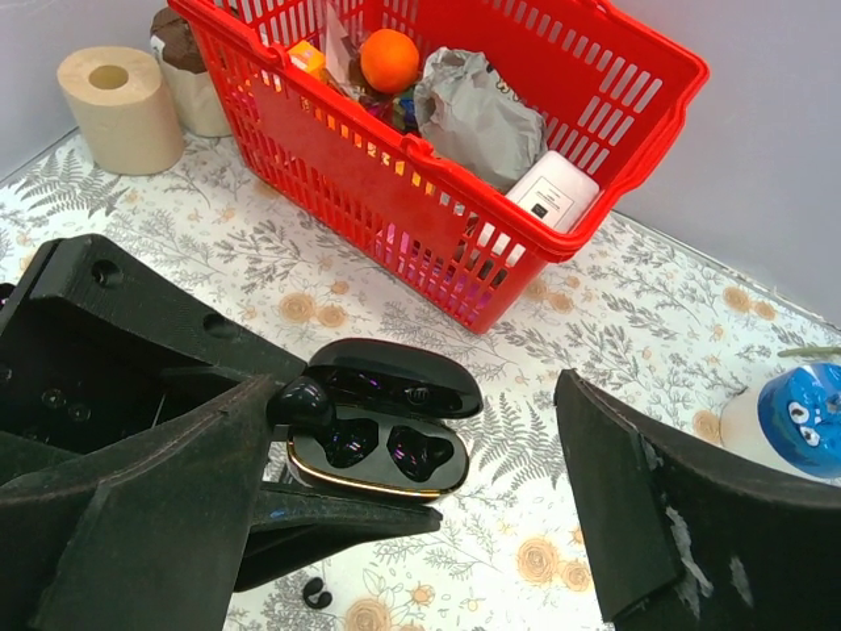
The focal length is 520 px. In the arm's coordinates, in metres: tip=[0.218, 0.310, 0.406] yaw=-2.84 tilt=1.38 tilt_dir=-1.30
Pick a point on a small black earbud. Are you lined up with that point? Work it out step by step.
Small black earbud: at (313, 588)
Going straight down, the gripper lands at: (416, 387)
Gap right in the picture ≈ -0.045 m
Gap up in the picture ≈ -0.041 m
Picture right, in the arm's axes = (cos(yaw), sin(yaw)) = (cos(-2.84), sin(-2.84)) = (-0.955, -0.297)
Picture up, in the arm's axes = (-sin(yaw), cos(yaw)) = (0.297, -0.955)
Move = gap right × picture right + gap up × picture up = -0.045 × (-0.955, -0.297) + (-0.041) × (0.297, -0.955) = (0.031, 0.053) m
Goal = tip + move = (0.218, 0.310) + (0.031, 0.053) = (0.249, 0.363) m
Length of the move = √(0.031² + 0.053²) = 0.061 m
Lined up (within 0.02 m)? 0.061 ≥ 0.02, so no
